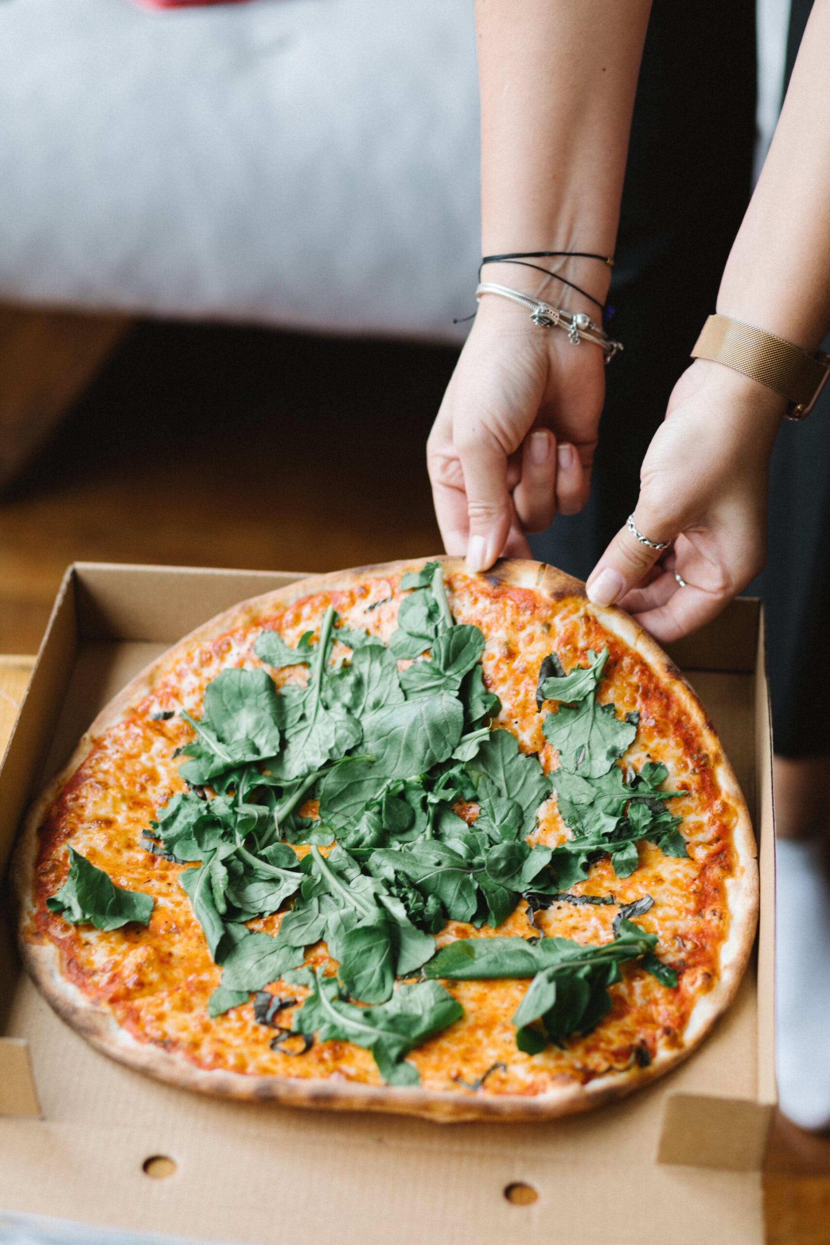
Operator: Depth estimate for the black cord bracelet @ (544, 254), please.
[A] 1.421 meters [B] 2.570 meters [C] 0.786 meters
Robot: [C] 0.786 meters
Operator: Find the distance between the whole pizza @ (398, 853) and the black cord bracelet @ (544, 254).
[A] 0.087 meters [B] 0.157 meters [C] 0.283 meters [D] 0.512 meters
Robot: [C] 0.283 meters
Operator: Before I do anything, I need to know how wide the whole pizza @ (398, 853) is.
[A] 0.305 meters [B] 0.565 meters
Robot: [A] 0.305 meters
